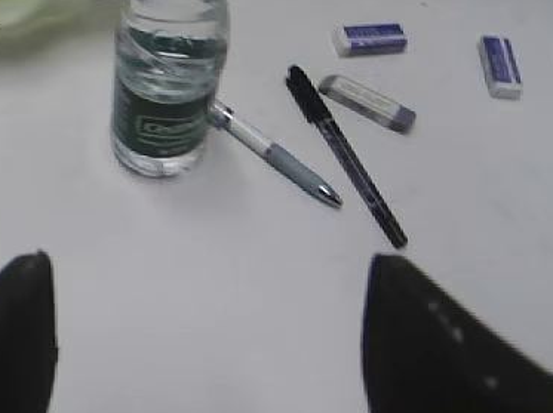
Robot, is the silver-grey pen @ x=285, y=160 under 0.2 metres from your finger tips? No.
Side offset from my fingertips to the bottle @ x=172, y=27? 0.013 metres to the left.
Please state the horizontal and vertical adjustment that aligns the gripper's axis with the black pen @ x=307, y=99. 0.071 metres to the right, 0.091 metres down.
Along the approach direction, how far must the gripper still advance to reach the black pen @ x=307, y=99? About 0.346 metres.
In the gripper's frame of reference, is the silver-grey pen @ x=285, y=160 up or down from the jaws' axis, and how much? 0.115 metres down.
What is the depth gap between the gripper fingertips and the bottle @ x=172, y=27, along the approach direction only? About 0.230 metres.
